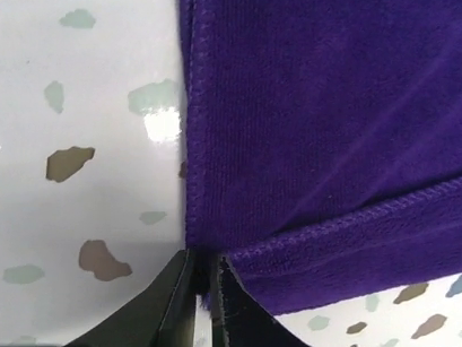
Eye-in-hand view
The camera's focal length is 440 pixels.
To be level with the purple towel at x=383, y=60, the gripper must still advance 4.8 centimetres.
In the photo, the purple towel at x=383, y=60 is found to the right of the gripper.
